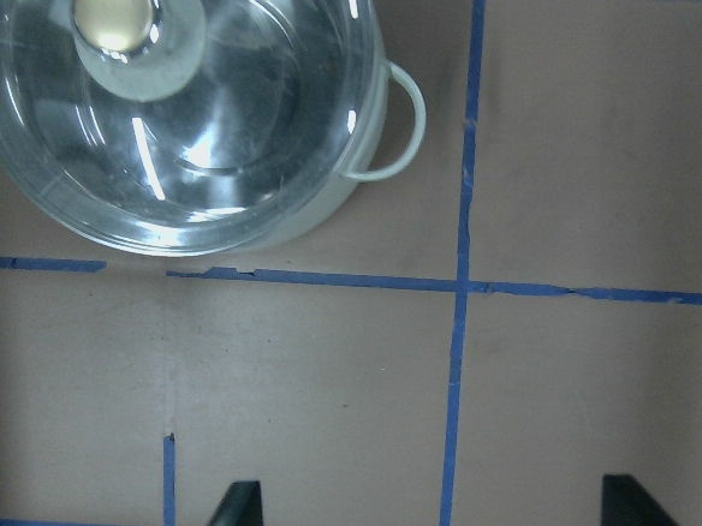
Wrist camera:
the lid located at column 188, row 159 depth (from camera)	16.0 inches.
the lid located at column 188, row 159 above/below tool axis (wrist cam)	Up by 5.1 inches.
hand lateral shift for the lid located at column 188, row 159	Left by 6.2 inches.
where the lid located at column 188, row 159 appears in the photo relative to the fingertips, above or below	Above.
